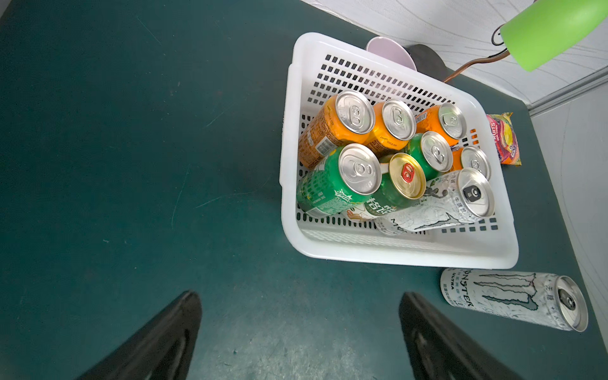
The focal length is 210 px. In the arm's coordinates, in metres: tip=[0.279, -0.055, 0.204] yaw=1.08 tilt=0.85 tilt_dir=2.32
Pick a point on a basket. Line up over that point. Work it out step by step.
Basket: at (330, 66)
Spot straight below the gripper: (248, 276)
Gap right in the image ≈ 0.090 m
Gap up in the image ≈ 0.269 m
Image right, in the arm's axes = (cos(yaw), sin(yaw)) = (cos(1.08), sin(1.08)) = (0.471, 0.882)
Image up, in the arm's axes = (-sin(yaw), cos(yaw)) = (-0.882, 0.471)
Move = gap right · image right + gap up · image up = 0.090 · (0.471, 0.882) + 0.269 · (-0.882, 0.471) = (-0.195, 0.206) m
Target = tip + move = (0.279, -0.055) + (-0.195, 0.206) = (0.084, 0.151) m
Distance to move = √((-0.195)² + 0.206²) = 0.284 m
Lined up before the move (within 0.02 m)? 0.284 ≥ 0.02, so no
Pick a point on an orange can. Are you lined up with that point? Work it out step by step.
Orange can: at (442, 119)
Spot straight below the gripper: (248, 276)
Gap right in the image ≈ 0.239 m
Gap up in the image ≈ 0.193 m
Image right, in the arm's axes = (cos(yaw), sin(yaw)) = (cos(1.08), sin(1.08)) = (0.471, 0.882)
Image up, in the arm's axes = (-sin(yaw), cos(yaw)) = (-0.882, 0.471)
Move = gap right · image right + gap up · image up = 0.239 · (0.471, 0.882) + 0.193 · (-0.882, 0.471) = (-0.058, 0.302) m
Target = tip + move = (0.279, -0.055) + (-0.058, 0.302) = (0.221, 0.247) m
Distance to move = √((-0.058)² + 0.302²) = 0.308 m
Lined up (within 0.02 m)? 0.308 ≥ 0.02, so no
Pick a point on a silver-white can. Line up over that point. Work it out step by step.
Silver-white can: at (541, 298)
Spot straight below the gripper: (248, 276)
Gap right in the image ≈ 0.319 m
Gap up in the image ≈ -0.024 m
Image right, in the arm's axes = (cos(yaw), sin(yaw)) = (cos(1.08), sin(1.08)) = (0.471, 0.882)
Image up, in the arm's axes = (-sin(yaw), cos(yaw)) = (-0.882, 0.471)
Move = gap right · image right + gap up · image up = 0.319 · (0.471, 0.882) + (-0.024) · (-0.882, 0.471) = (0.171, 0.270) m
Target = tip + move = (0.279, -0.055) + (0.171, 0.270) = (0.450, 0.215) m
Distance to move = √(0.171² + 0.270²) = 0.320 m
Lined up before the move (within 0.02 m)? 0.320 ≥ 0.02, so no
